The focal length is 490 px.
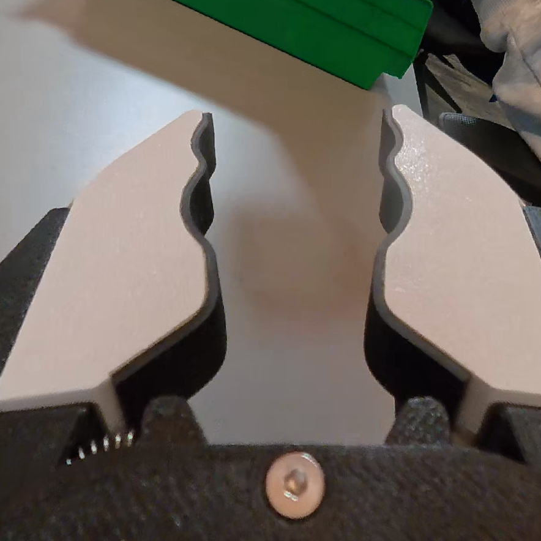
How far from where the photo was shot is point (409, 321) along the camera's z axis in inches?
2.89

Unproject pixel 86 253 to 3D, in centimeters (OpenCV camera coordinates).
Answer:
(-3.0, -0.4, 8.6)

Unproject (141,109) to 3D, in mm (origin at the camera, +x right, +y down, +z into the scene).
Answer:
(-77, -97, 285)

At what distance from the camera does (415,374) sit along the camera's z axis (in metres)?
0.074

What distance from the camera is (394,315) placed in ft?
0.243

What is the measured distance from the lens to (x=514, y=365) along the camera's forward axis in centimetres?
6.8

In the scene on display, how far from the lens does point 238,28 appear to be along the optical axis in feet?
1.341

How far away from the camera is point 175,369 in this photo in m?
0.075

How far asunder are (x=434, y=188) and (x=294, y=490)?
5.9 cm

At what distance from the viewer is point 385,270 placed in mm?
80

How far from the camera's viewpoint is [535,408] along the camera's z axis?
65 mm

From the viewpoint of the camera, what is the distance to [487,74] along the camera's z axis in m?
2.217

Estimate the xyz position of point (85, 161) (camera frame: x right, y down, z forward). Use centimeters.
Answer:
(-9.1, -5.6, 24.4)
